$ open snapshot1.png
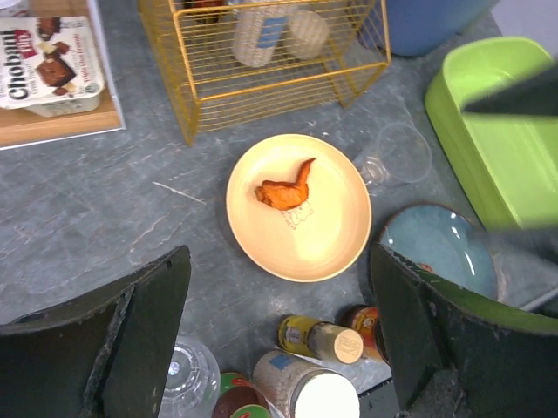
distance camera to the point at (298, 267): 44.0 cm
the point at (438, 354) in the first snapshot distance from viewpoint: 8.2 cm
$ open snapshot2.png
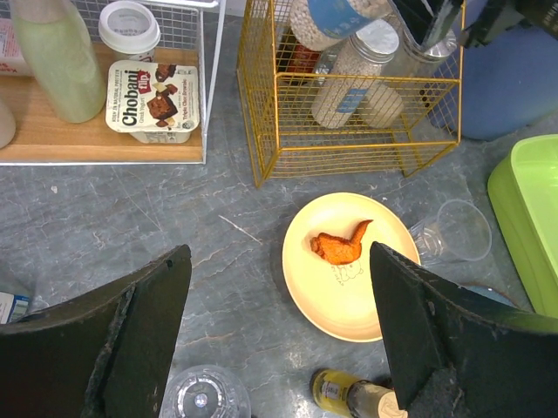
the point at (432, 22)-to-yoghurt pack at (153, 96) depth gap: 23.4 cm
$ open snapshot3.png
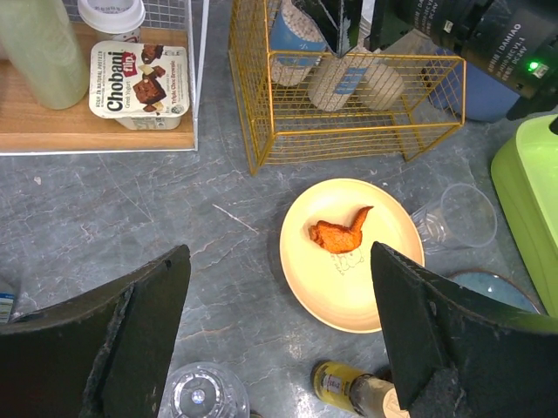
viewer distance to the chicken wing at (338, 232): 43.6 cm
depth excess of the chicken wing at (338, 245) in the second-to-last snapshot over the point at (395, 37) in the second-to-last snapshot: 6.3 cm
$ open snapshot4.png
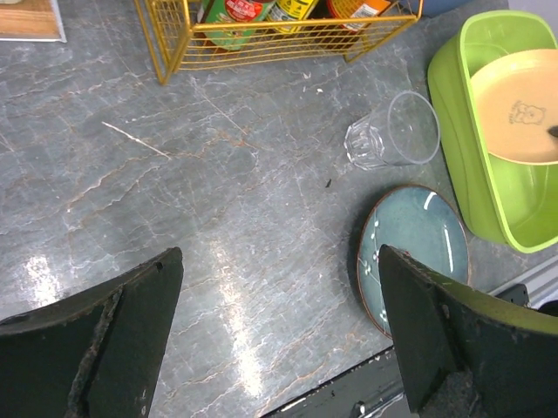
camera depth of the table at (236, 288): 36.6 cm
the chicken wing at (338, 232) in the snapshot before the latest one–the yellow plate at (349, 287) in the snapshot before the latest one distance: 7.3 cm
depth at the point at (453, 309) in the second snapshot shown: 7.9 cm
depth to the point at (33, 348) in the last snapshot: 6.0 cm
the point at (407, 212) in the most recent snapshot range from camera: 47.4 cm
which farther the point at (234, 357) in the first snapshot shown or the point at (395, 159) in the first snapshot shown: The point at (395, 159) in the first snapshot shown
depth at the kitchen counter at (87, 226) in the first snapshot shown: 38.8 cm
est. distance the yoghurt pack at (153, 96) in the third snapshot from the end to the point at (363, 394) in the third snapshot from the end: 40.8 cm
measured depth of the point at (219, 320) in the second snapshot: 40.9 cm
